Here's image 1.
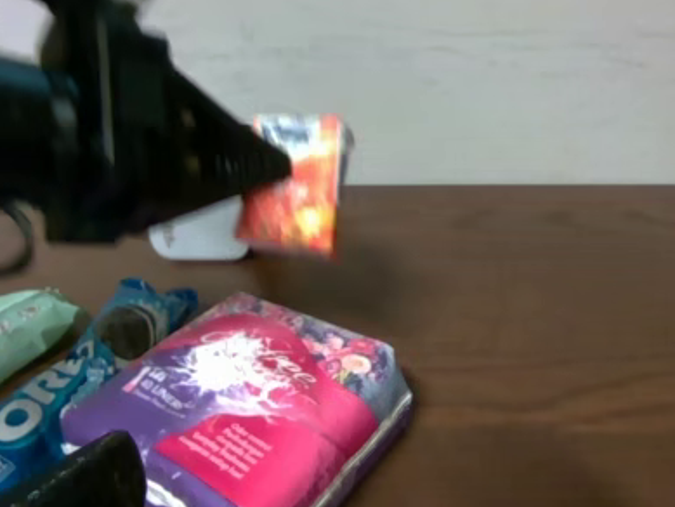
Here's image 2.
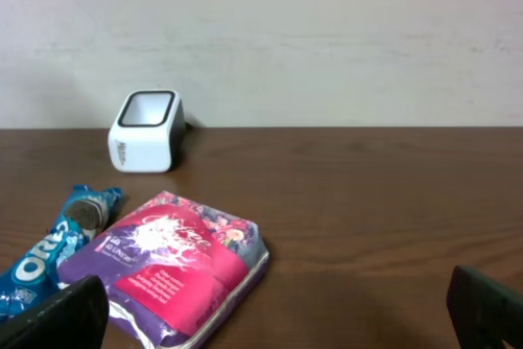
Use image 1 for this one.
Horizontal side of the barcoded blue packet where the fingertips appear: right
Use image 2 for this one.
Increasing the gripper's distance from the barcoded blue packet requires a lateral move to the right.
